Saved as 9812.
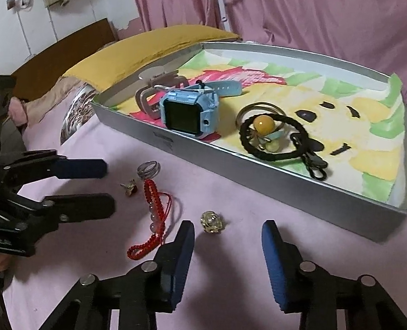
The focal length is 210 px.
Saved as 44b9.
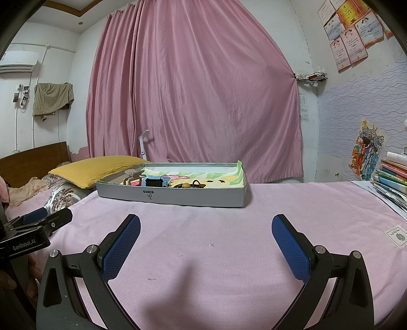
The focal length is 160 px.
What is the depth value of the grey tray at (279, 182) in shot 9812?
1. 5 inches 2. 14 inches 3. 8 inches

1

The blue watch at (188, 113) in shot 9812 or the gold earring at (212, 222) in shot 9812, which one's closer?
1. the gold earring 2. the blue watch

1

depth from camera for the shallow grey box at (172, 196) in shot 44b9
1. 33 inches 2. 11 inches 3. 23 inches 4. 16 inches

2

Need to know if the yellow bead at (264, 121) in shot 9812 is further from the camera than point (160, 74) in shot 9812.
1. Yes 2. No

2

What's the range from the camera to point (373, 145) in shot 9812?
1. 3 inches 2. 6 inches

2

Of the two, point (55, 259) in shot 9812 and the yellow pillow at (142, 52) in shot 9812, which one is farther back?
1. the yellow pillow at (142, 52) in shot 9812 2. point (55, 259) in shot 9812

1

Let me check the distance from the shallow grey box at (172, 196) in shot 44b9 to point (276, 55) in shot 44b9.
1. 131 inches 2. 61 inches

2

